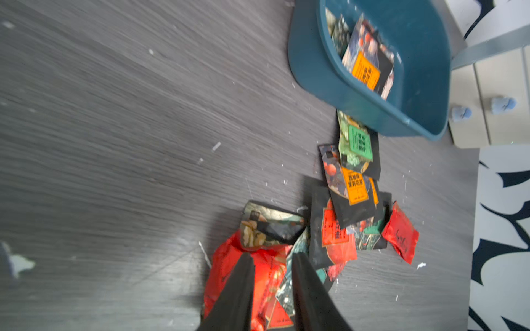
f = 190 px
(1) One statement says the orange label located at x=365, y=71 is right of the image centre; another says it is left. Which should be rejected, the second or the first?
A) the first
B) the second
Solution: B
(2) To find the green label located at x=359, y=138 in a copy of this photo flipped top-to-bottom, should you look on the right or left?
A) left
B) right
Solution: B
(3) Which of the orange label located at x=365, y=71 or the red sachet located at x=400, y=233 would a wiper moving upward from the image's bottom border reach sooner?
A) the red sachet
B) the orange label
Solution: A
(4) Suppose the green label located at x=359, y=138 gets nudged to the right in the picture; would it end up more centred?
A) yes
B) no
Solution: B
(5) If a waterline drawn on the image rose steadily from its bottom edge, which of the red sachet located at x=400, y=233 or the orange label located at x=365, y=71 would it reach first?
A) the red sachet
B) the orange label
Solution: A
